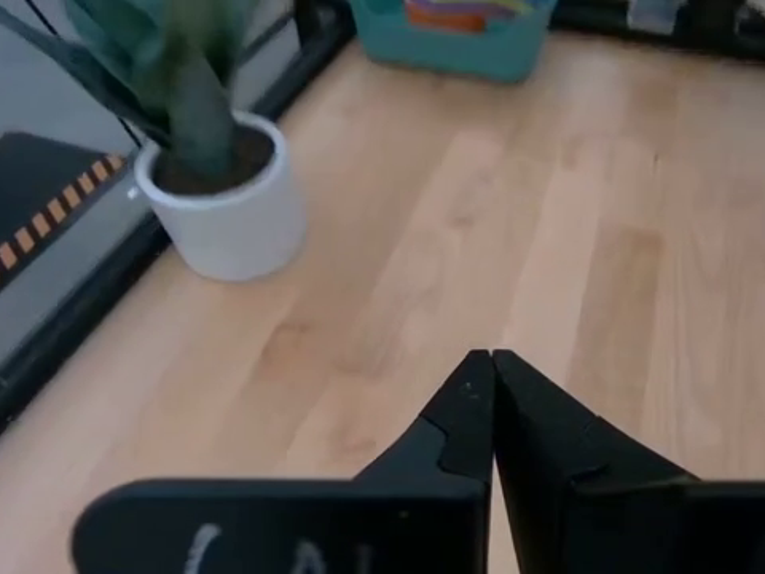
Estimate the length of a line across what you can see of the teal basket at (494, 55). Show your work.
True span ≈ 17.8 cm
Opposite edges: (362, 41), (542, 41)
Apparent span = 542 - 362 = 180 px
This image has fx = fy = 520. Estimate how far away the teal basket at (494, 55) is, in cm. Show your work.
Depth = focal length * true span / apparent span = 520 * 17.8 / 180 = 51.4 cm
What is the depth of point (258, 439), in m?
0.296
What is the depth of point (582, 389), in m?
0.315
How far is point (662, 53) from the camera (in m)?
0.550
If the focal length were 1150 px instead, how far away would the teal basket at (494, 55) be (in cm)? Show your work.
Depth = focal length * true span / apparent span = 1150 * 17.8 / 180 = 113.7 cm
